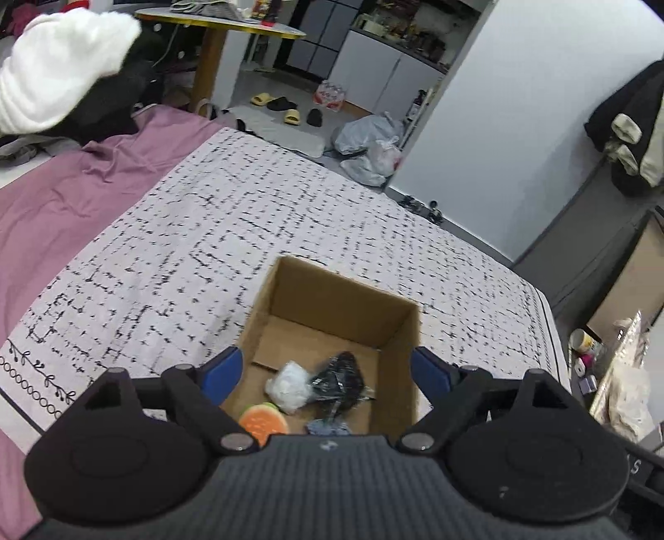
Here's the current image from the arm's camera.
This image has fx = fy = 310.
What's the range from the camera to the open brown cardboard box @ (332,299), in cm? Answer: Approx. 32.1 centimetres.
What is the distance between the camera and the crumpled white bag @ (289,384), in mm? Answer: Approx. 273 millimetres.
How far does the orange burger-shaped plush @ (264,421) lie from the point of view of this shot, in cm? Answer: Approx. 23.9 centimetres.
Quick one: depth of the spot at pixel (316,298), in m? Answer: Approx. 0.325 metres.
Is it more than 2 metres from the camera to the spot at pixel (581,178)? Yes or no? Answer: No.
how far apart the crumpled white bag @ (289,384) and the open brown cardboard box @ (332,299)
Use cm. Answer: Approx. 9.8 centimetres.
